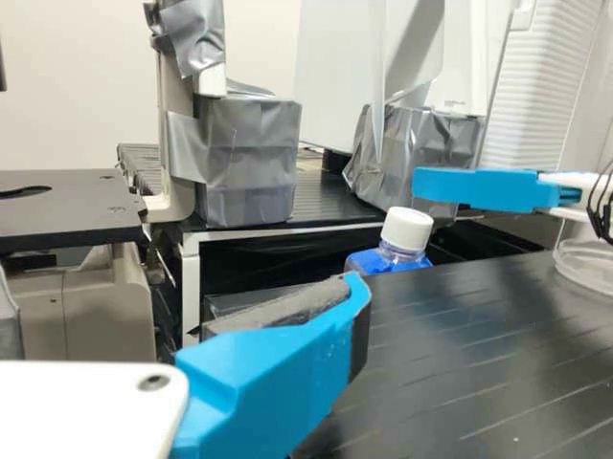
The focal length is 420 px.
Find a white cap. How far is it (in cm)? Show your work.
Pixel: (407, 227)
Edges: (385, 221), (428, 236)
Apparent size = √((428 - 385)² + (236 - 221)²) = 46 px
Real size ≈ 3.7 cm
Depth = focal length × real size / apparent size = 420 × 3.7 / 46 = 33.8 cm
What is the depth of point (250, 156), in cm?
36.1
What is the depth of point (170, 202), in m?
0.361
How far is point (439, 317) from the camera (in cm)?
25.8
